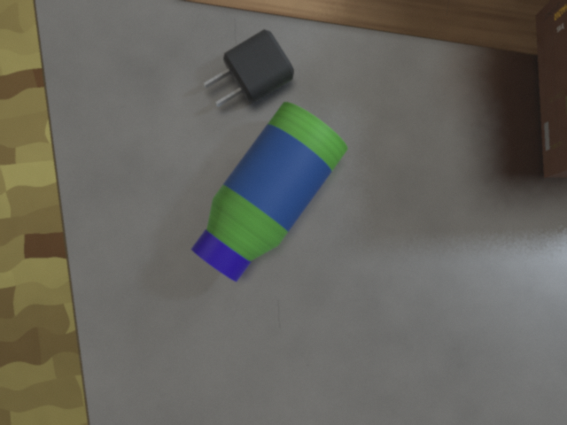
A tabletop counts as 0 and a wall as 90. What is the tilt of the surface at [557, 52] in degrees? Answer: 90
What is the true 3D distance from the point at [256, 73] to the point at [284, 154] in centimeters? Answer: 6
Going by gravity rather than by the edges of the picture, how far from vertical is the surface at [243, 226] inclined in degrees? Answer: 65
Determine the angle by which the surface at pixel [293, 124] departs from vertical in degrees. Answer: 68
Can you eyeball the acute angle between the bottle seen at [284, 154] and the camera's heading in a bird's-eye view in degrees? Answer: 37
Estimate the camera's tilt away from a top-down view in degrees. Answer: 5
